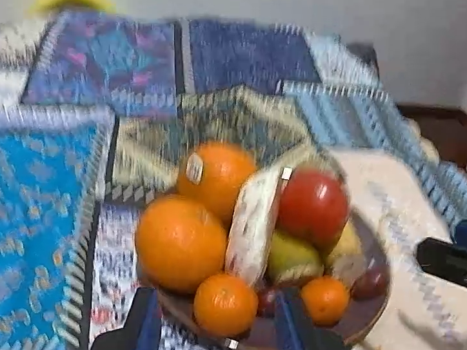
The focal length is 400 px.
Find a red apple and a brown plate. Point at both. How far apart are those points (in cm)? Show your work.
Red apple: at (314, 202), depth ≈ 25.5 cm
Brown plate: at (260, 339), depth ≈ 23.6 cm
Gap in the image plane ≈ 9.2 cm
Depth gap = 25.5 − 23.6 = 1.9 cm
Total distance = √(gap in the image plane² + depth gap²) = √(9.2² + 1.9²) = 9.4 cm
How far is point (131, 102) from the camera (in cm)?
47.0
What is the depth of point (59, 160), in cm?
35.4
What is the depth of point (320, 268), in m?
0.27
